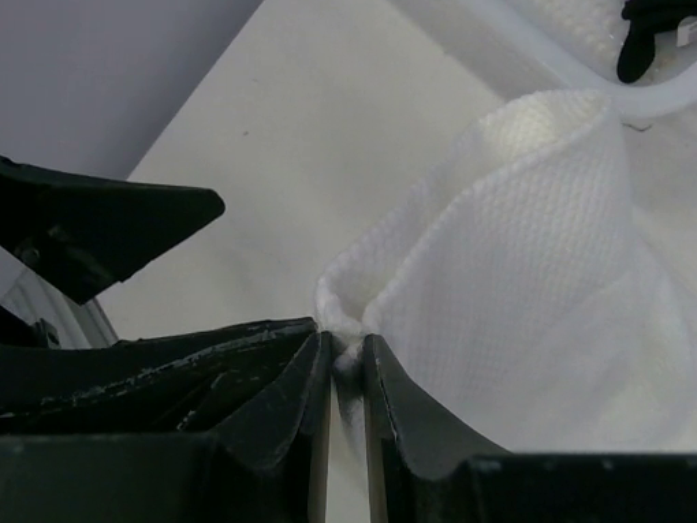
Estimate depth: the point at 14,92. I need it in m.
0.449
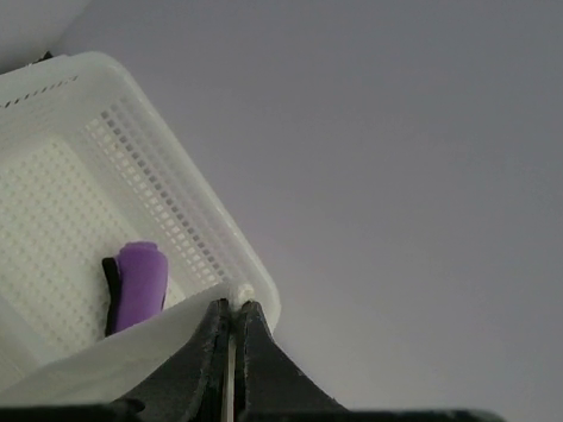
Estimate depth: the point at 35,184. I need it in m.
0.454
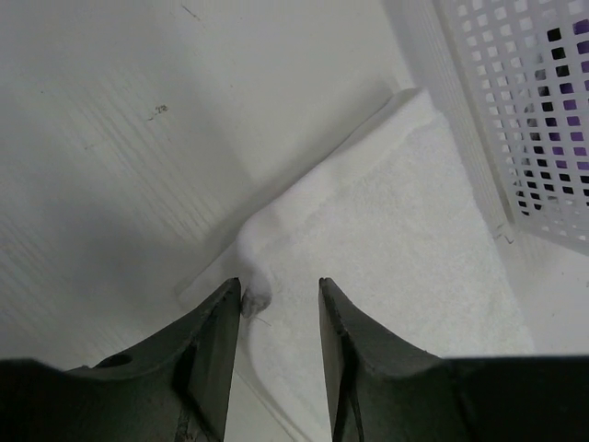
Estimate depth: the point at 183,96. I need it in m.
0.168
